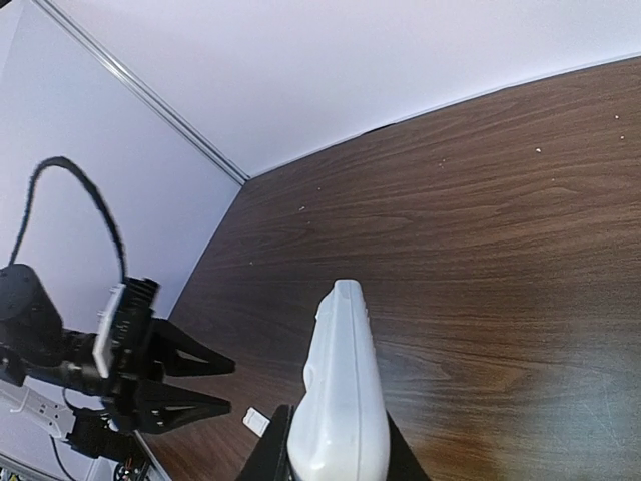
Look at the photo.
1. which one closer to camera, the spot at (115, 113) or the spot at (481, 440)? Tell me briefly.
Should be the spot at (481, 440).
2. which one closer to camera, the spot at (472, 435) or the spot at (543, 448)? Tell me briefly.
Should be the spot at (543, 448).
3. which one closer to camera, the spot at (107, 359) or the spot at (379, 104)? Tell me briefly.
Should be the spot at (107, 359).
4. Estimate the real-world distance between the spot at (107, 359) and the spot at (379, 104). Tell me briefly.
roughly 596 mm
